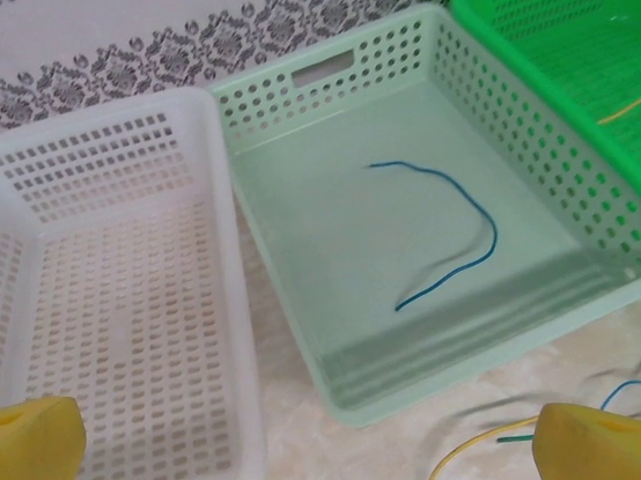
- Distance of the spot at pixel (x=93, y=307) relative to the spot at pixel (x=6, y=471), in cm? Roughly is fine. Spell it out.
- thirty-seven centimetres
- Camera distance of the spot at pixel (x=6, y=471), in cm? Roughly is fine. Spell it out.
- seven centimetres
- What's the distance from my viewpoint to the spot at pixel (x=241, y=443), in cm? Roughly is fine. Spell it out.
- twenty-three centimetres
